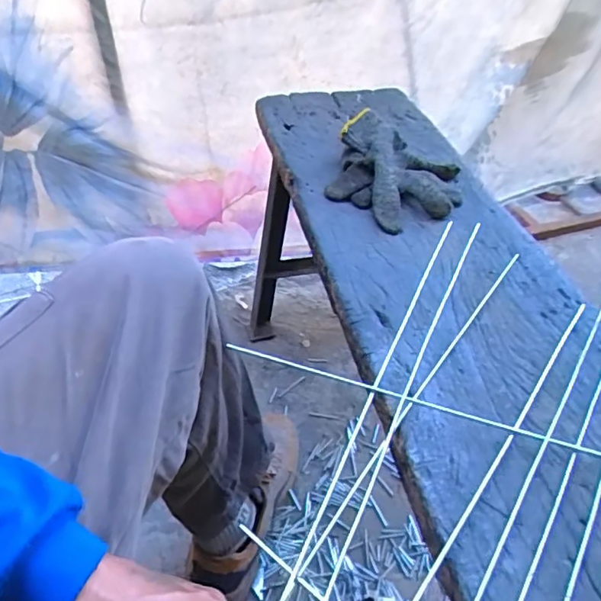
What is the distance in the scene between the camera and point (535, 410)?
16.82 inches

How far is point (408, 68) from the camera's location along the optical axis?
1.02 m

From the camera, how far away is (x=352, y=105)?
820 mm

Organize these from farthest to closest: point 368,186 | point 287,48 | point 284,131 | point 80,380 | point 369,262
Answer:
point 287,48
point 284,131
point 368,186
point 369,262
point 80,380

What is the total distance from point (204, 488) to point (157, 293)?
0.842ft

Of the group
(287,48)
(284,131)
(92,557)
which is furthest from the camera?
(287,48)

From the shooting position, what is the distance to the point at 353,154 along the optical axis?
2.116 ft

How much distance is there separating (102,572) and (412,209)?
0.48 m

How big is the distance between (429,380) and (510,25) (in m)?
0.91

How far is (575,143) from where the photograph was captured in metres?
1.30

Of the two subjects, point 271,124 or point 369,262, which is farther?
point 271,124

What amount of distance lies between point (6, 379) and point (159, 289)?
0.383 feet

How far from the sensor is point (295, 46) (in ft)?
3.37

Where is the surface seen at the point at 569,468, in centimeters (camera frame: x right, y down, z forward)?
(20.0, 12.5, 38.9)

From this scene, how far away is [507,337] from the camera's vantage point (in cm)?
49.0

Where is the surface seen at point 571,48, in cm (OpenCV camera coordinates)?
(60.1, -55.9, 115.7)

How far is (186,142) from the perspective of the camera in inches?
39.73

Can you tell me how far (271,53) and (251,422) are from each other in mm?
756

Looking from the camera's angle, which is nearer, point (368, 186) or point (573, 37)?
point (368, 186)

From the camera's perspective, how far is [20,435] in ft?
1.11

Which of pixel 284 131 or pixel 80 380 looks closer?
pixel 80 380

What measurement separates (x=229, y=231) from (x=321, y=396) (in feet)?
1.37

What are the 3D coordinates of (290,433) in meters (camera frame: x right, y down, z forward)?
(-0.016, 0.207, 0.812)
